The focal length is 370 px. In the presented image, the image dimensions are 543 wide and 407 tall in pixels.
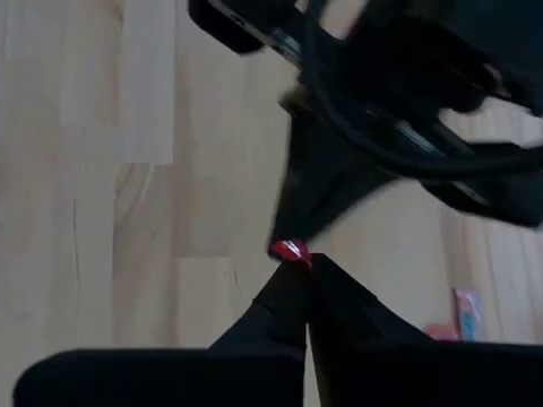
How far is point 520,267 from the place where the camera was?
36.8cm

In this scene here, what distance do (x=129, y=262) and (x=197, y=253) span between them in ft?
0.176

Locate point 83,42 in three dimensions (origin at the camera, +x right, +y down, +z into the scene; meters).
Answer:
(-0.165, -0.141, 0.316)

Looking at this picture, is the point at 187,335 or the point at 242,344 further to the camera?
the point at 187,335

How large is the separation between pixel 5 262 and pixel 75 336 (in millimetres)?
76

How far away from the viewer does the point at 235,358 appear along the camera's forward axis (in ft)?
0.116

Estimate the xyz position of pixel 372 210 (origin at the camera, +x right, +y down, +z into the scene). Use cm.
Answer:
(9.3, 0.7, 34.4)

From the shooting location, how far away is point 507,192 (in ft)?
0.531

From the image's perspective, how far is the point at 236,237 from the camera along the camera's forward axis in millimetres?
311

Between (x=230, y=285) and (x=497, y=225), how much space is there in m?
0.272

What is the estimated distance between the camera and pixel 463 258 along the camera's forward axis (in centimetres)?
35.5

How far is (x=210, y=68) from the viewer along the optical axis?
0.338 m

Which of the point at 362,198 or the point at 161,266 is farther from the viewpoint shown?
the point at 161,266

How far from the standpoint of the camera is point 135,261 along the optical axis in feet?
0.946

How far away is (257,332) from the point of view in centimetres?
6.2

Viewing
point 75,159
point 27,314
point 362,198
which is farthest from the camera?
point 75,159

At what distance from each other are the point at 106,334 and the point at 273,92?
251 mm

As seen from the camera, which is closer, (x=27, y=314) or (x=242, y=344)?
(x=242, y=344)

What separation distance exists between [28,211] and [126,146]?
9.0cm

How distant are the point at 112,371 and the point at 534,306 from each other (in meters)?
0.432

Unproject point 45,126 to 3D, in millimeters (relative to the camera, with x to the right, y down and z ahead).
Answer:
(-185, -64, 294)

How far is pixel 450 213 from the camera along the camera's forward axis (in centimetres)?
36.3

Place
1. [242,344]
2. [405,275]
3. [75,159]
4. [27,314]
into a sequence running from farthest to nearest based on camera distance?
1. [405,275]
2. [75,159]
3. [27,314]
4. [242,344]
